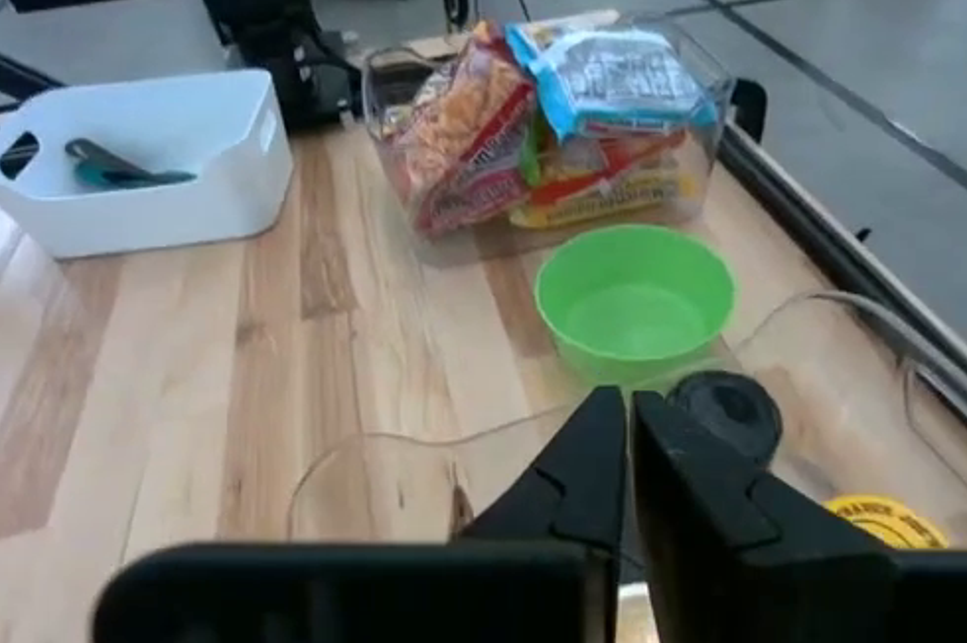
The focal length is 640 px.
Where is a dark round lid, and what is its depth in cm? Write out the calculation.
Pixel: (727, 413)
Edge pixels: (687, 376), (778, 439)
Apparent size = sqrt((778 - 687)^2 + (439 - 376)^2) = 111 px
Real size ≈ 4.1 cm
Depth = focal length * real size / apparent size = 640 * 4.1 / 111 = 23.6 cm
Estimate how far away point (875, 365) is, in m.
0.39
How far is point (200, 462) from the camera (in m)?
0.36
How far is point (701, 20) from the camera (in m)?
3.06
